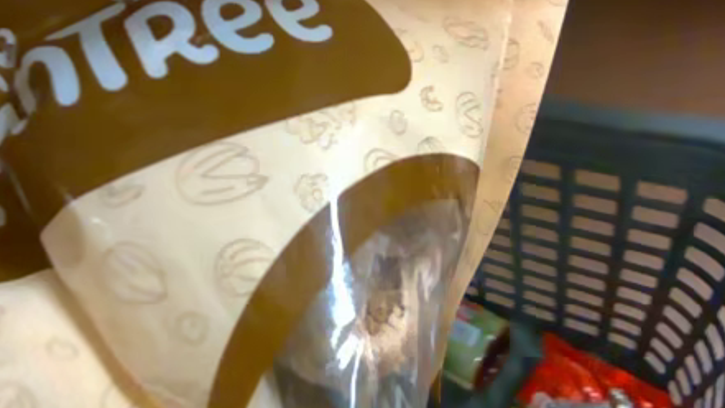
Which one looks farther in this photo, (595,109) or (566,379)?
(566,379)

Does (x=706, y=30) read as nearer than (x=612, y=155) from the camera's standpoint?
No

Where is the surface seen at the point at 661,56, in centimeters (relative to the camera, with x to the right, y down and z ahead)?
(39.0, -19.3, 71.3)

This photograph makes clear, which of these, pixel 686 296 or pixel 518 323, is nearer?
pixel 686 296

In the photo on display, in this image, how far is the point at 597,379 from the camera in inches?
17.75

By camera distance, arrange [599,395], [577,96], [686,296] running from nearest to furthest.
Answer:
1. [686,296]
2. [599,395]
3. [577,96]

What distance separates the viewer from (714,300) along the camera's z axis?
1.139ft

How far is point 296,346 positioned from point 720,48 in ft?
2.652

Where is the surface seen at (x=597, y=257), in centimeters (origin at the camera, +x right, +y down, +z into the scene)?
(17.1, 3.9, 40.3)

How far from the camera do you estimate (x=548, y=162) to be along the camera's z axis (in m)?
0.353

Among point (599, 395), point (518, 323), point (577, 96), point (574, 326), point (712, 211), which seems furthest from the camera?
point (577, 96)

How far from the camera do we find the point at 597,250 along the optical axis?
398 millimetres

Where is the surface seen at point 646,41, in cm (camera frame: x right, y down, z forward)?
(38.5, -22.0, 73.7)

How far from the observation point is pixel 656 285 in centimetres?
39.0

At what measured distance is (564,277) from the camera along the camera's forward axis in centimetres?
44.0

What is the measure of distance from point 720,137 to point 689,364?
190mm

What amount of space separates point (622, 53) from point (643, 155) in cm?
49.9

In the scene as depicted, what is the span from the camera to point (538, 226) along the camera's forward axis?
409 millimetres

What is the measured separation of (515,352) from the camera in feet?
1.653

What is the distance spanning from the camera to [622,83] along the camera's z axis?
0.704m

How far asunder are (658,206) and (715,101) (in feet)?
1.343

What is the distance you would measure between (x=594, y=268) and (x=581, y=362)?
3.81 inches

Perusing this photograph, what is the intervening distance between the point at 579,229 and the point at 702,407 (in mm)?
137
